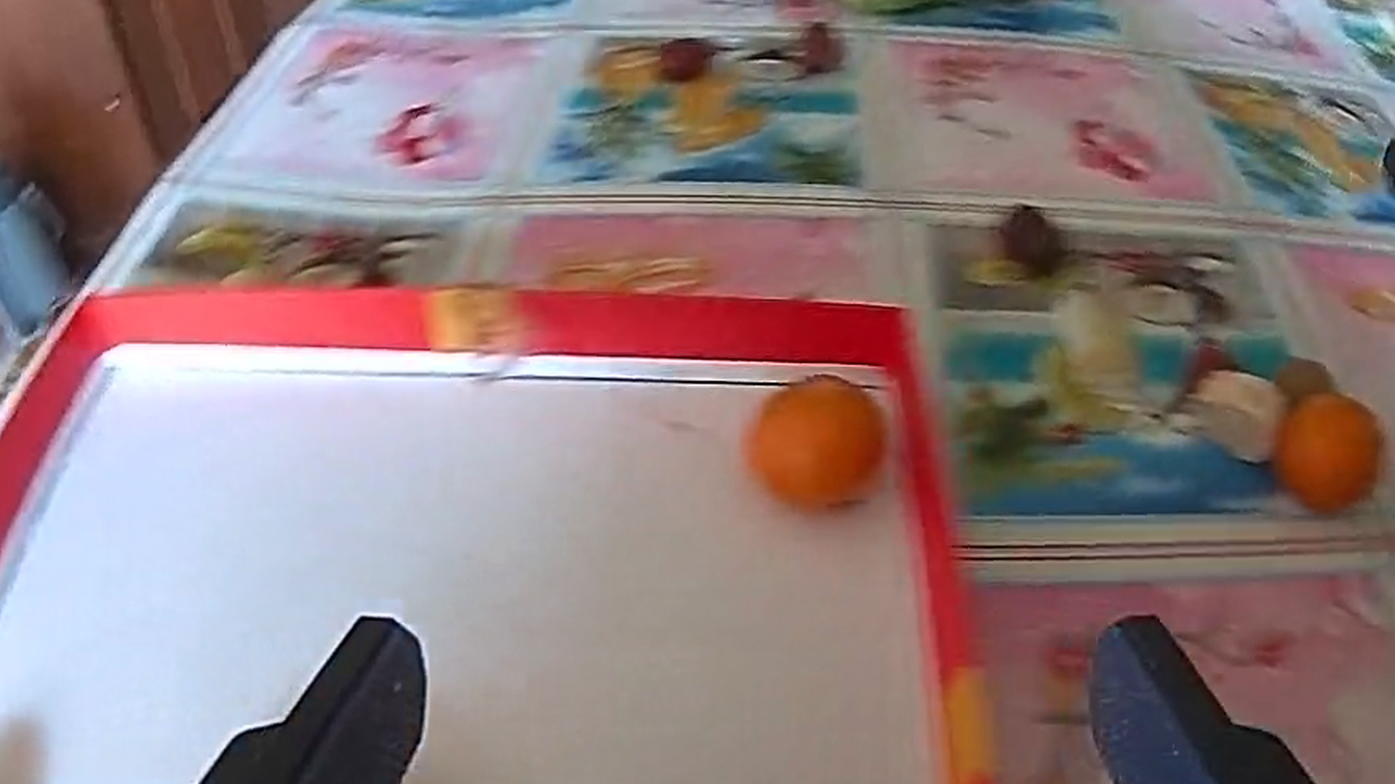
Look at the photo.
Prompt: Cutting a strip off one side of this photo to lose the orange @ (x=816, y=444) but keep the loose date, which side should I cut, left or right?
Response: Left.

Prompt: In Hebrew reading order, which of the orange @ (x=816, y=444) or the loose date would be read first?
Response: The loose date.

